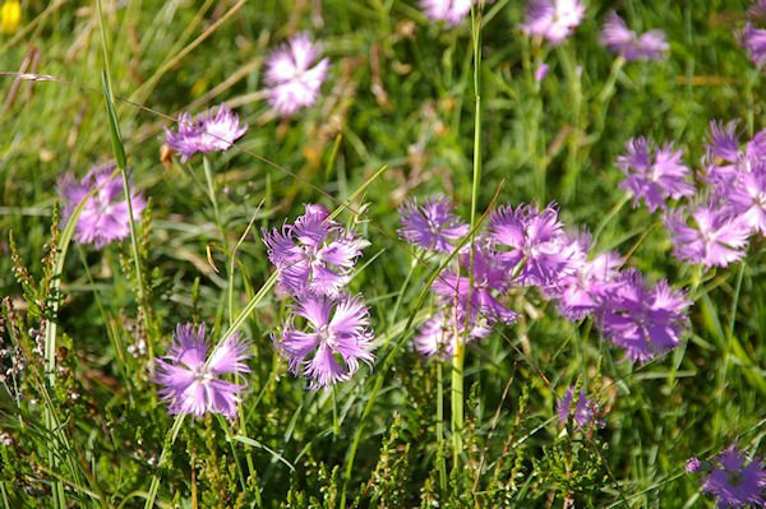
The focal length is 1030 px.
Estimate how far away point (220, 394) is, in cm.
36.3
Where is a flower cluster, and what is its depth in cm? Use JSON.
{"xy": [541, 268], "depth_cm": 37.9}
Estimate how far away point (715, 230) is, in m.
0.417
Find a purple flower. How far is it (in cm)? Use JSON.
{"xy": [313, 253], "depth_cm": 36.9}
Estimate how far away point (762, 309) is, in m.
0.481
